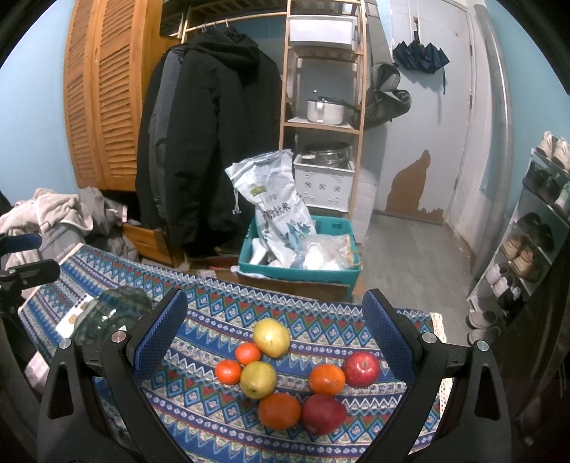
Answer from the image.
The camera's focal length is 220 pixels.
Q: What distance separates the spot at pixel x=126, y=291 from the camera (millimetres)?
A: 417 mm
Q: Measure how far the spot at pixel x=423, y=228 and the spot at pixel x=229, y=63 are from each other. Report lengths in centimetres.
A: 165.5 cm
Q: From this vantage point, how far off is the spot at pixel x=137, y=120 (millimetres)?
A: 645 mm
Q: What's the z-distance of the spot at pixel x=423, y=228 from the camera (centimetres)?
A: 143.7 cm
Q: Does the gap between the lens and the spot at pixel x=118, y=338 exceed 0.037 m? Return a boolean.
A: true
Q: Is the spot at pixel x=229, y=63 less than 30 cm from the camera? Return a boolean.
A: false
